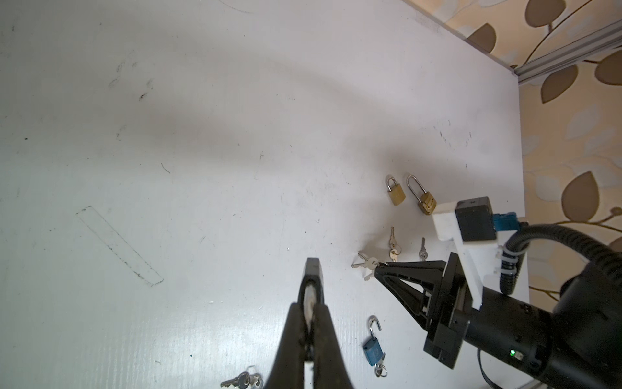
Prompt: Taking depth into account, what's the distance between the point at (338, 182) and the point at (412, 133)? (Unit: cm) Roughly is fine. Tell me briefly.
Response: approx 18 cm

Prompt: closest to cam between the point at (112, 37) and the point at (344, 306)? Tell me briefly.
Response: The point at (112, 37), by the look of it.

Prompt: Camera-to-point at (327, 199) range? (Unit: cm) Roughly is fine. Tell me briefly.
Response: Around 30 cm.

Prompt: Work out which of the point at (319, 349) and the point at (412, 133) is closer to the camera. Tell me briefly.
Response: The point at (319, 349) is closer to the camera.

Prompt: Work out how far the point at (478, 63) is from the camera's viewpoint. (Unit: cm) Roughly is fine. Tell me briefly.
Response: The point at (478, 63) sits about 49 cm away.

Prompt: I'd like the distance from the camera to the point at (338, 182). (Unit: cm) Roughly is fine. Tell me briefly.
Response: It's 31 cm away.

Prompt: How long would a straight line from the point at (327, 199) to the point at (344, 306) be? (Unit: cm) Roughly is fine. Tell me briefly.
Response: It comes to 14 cm.

